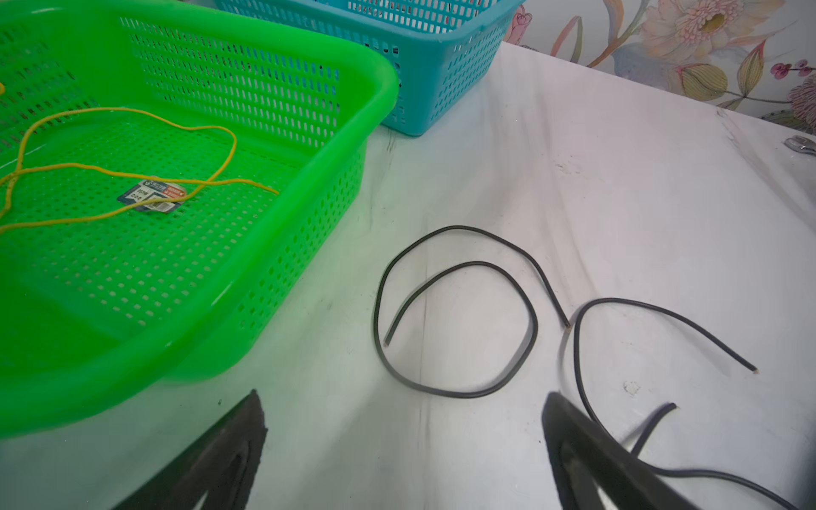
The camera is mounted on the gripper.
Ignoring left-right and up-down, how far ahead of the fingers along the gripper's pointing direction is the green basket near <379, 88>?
149 mm
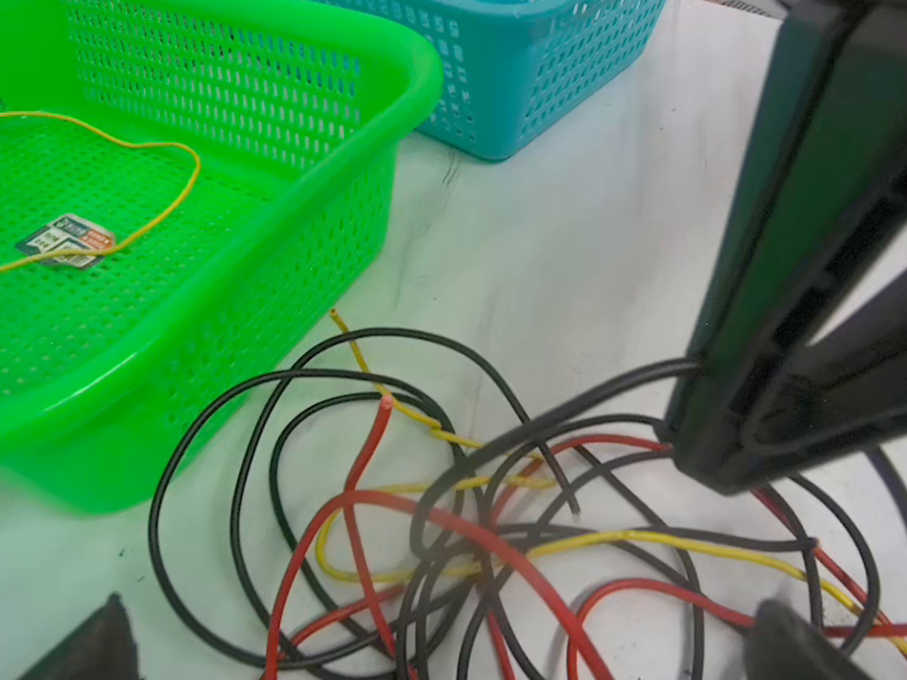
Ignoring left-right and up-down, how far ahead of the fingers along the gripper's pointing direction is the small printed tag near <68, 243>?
254 mm
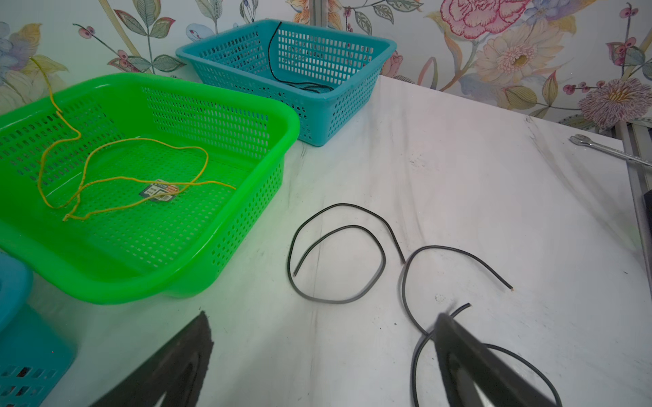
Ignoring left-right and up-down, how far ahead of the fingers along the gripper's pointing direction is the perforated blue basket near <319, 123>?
295 mm
